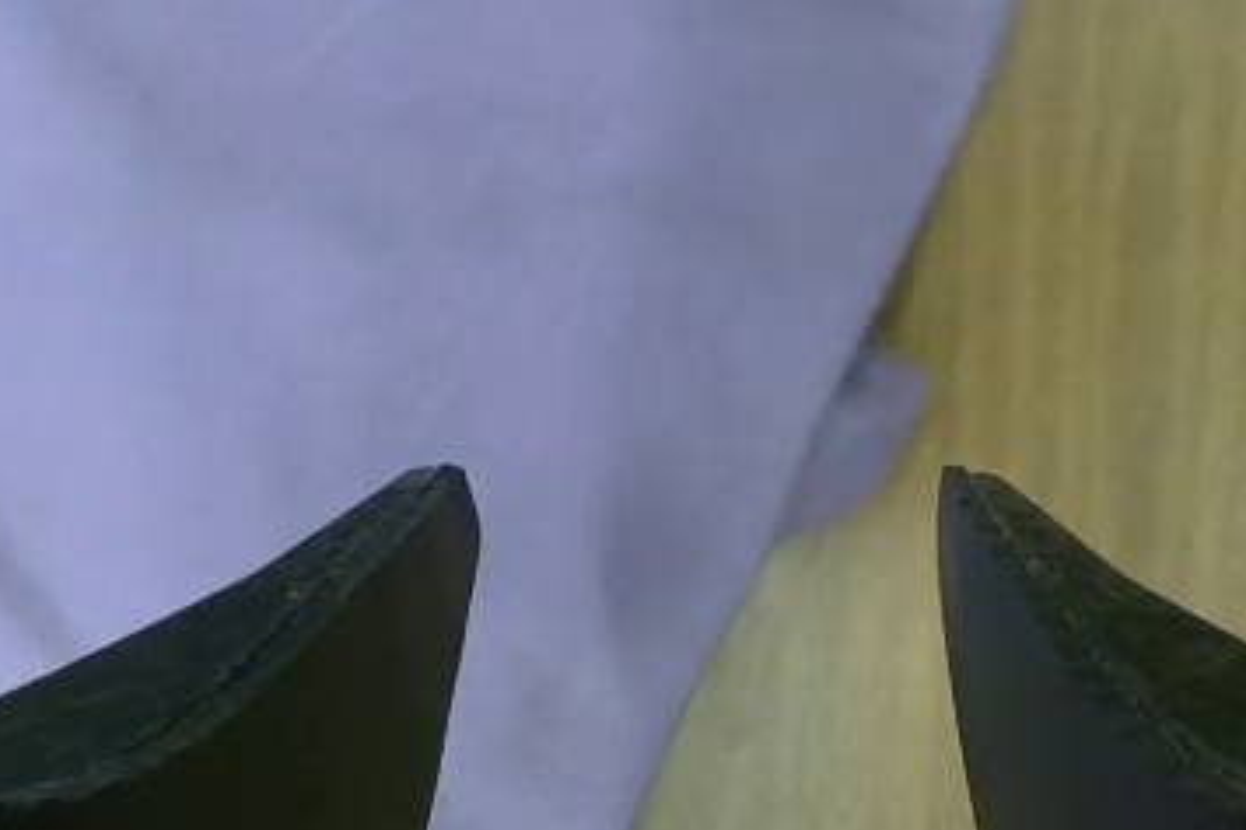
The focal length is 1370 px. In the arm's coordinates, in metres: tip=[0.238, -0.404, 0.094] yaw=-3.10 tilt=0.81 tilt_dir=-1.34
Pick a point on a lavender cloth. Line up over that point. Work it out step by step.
Lavender cloth: pixel (299, 82)
Going straight down, the gripper lands at: (787, 419)
Gap right in the image ≈ -0.084 m
Gap up in the image ≈ 0.053 m
Image right, in the arm's axes = (cos(yaw), sin(yaw)) = (cos(-3.10), sin(-3.10)) = (-0.999, -0.042)
Image up, in the arm's axes = (-sin(yaw), cos(yaw)) = (0.042, -0.999)
Move = gap right × image right + gap up × image up = -0.084 × (-0.999, -0.042) + 0.053 × (0.042, -0.999) = (0.086, -0.049) m
Goal = tip + move = (0.238, -0.404) + (0.086, -0.049) = (0.324, -0.453) m
Length of the move = √(0.086² + (-0.049)²) = 0.099 m
Lined up already (within 0.02 m)? 0.099 ≥ 0.02, so no
